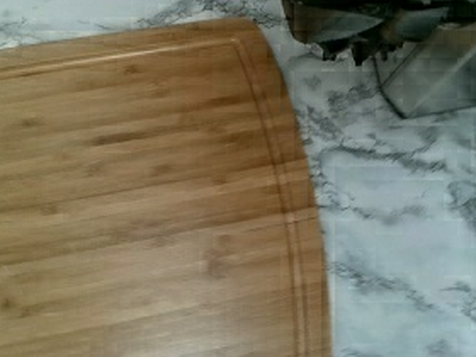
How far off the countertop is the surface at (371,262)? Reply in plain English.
Its height is 0.0 cm.
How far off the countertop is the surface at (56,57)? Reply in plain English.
It's 2.0 cm up.
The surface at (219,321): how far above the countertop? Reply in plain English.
It's 1.9 cm up.
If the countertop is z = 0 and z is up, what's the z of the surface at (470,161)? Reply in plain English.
It's 0.0 cm up.
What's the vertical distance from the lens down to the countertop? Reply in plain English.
It's 39.8 cm up.
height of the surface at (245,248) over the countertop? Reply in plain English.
It's 1.9 cm up.
